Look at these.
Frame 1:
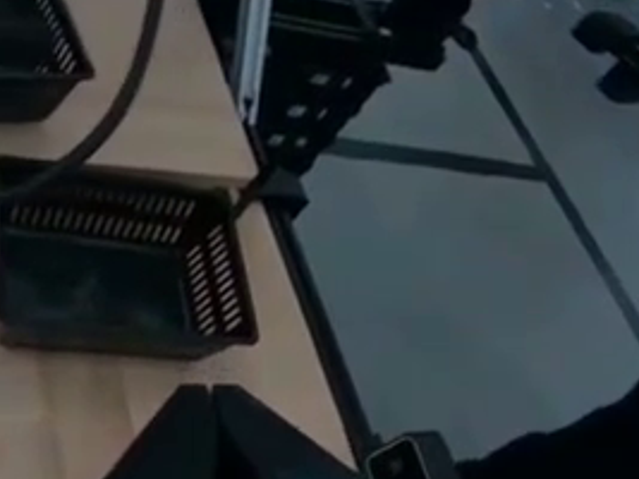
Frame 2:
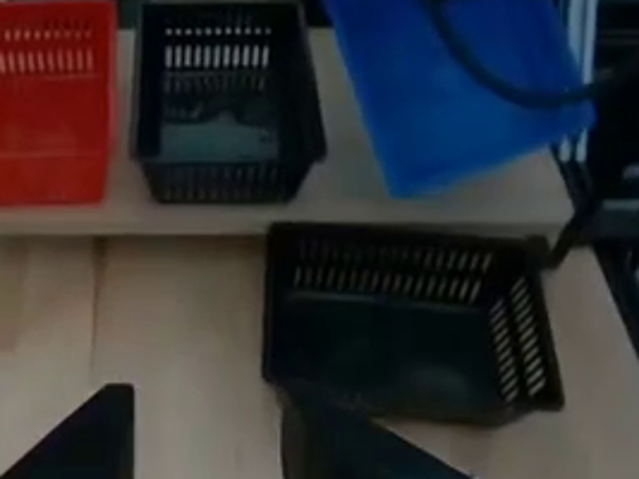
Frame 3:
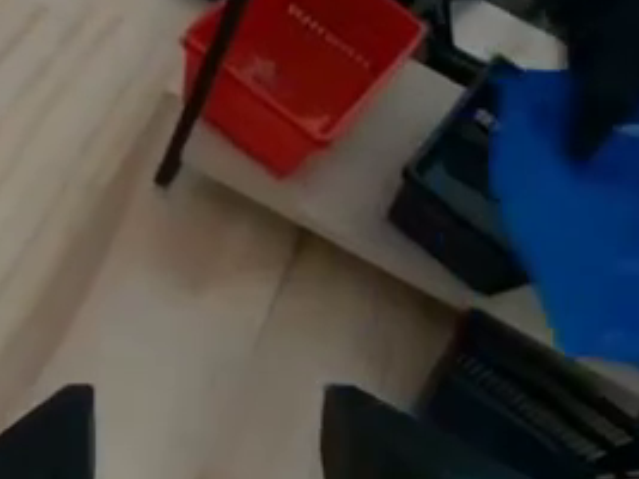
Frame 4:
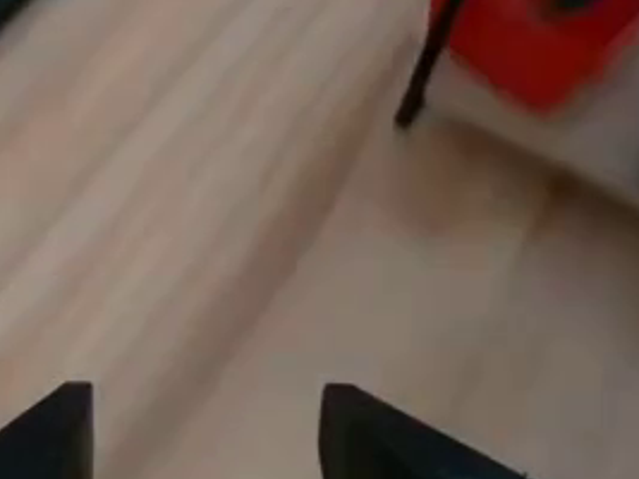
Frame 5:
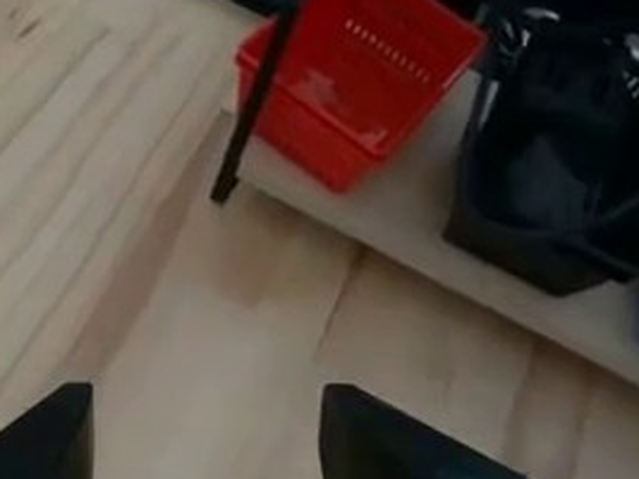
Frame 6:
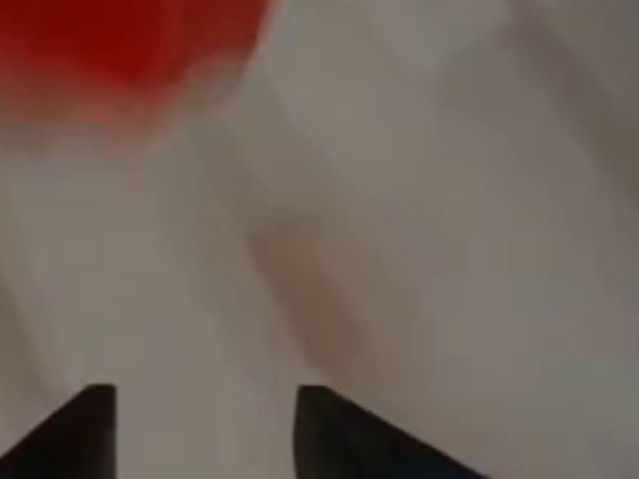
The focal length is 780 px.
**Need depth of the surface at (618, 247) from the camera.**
Approx. 0.30 m

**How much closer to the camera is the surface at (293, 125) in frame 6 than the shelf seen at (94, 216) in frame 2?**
0.14 m

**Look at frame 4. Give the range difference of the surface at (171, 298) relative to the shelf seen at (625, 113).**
Approx. -0.07 m

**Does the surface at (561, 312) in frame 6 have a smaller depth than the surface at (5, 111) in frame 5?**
Yes

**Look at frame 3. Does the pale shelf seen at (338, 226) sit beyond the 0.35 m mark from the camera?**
Yes

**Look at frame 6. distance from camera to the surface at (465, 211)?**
Approx. 0.32 m

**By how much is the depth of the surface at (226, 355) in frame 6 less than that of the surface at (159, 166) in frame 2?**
0.14 m

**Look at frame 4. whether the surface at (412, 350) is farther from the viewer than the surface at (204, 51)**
No

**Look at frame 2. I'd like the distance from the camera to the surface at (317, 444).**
Approx. 0.09 m

